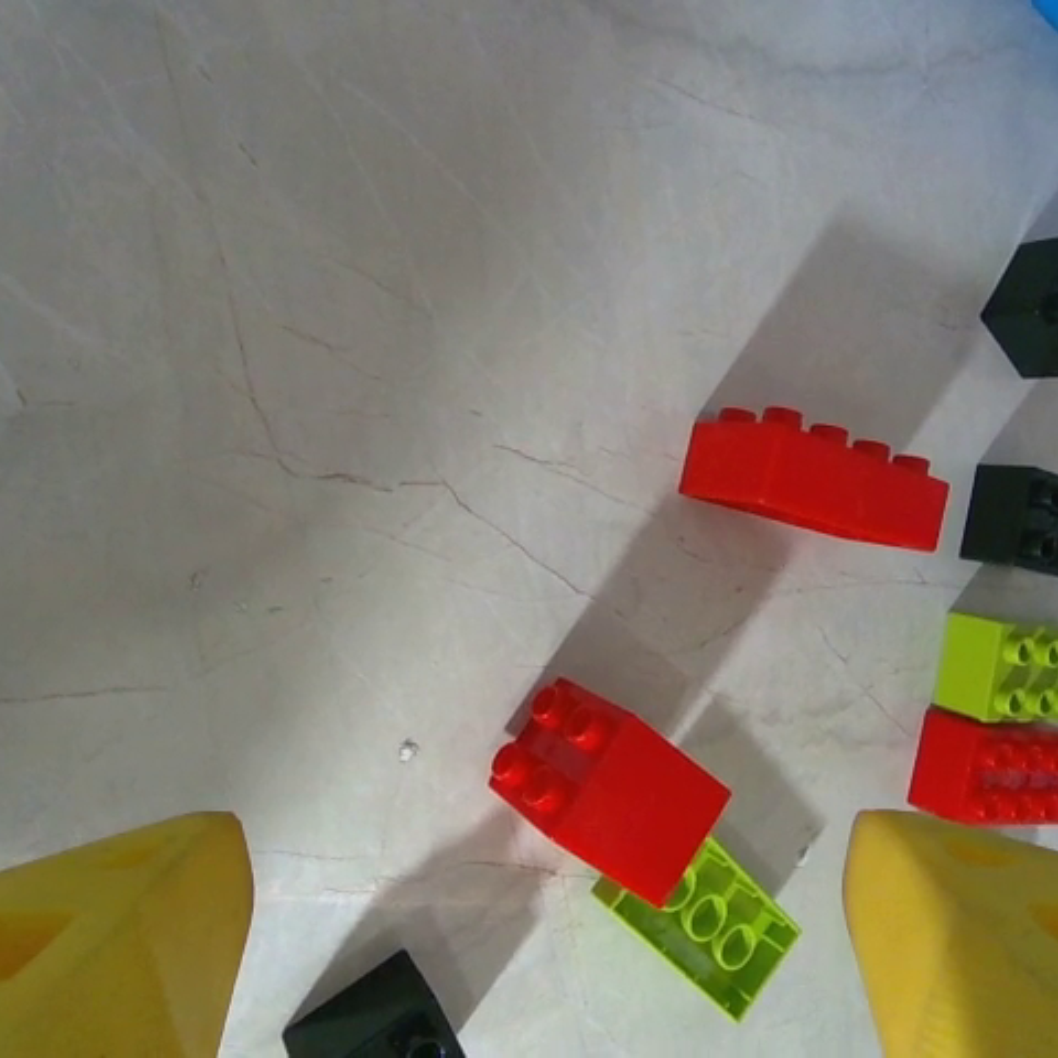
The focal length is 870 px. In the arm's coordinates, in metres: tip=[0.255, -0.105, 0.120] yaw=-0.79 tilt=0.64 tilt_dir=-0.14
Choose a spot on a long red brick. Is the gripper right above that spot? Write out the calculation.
Long red brick: pixel (814, 479)
Going straight down, the gripper lands at: (294, 666)
Offset right in the picture ≈ 0.113 m
Offset up in the picture ≈ 0.037 m
Picture right, in the arm's axes = (cos(yaw), sin(yaw)) = (cos(-0.79), sin(-0.79)) = (0.704, -0.710)
Picture up, in the arm's axes = (-sin(yaw), cos(yaw)) = (0.710, 0.704)
Move = offset right × picture right + offset up × picture up = 0.113 × (0.704, -0.710) + 0.037 × (0.710, 0.704) = (0.106, -0.054) m
Target = tip + move = (0.255, -0.105) + (0.106, -0.054) = (0.361, -0.159) m
Length of the move = √(0.106² + (-0.054)²) = 0.119 m
Lined up (within 0.02 m)? 0.119 ≥ 0.02, so no
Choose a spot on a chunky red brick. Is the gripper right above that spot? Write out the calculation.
Chunky red brick: pixel (605, 785)
Going straight down, the gripper lands at: (294, 666)
Offset right in the picture ≈ 0.057 m
Offset up in the picture ≈ -0.027 m
Picture right, in the arm's axes = (cos(yaw), sin(yaw)) = (cos(-0.79), sin(-0.79)) = (0.704, -0.710)
Picture up, in the arm's axes = (-sin(yaw), cos(yaw)) = (0.710, 0.704)
Move = offset right × picture right + offset up × picture up = 0.057 × (0.704, -0.710) + (-0.027) × (0.710, 0.704) = (0.021, -0.059) m
Target = tip + move = (0.255, -0.105) + (0.021, -0.059) = (0.276, -0.164) m
Length of the move = √(0.021² + (-0.059)²) = 0.063 m
Lined up (within 0.02 m)? 0.063 ≥ 0.02, so no
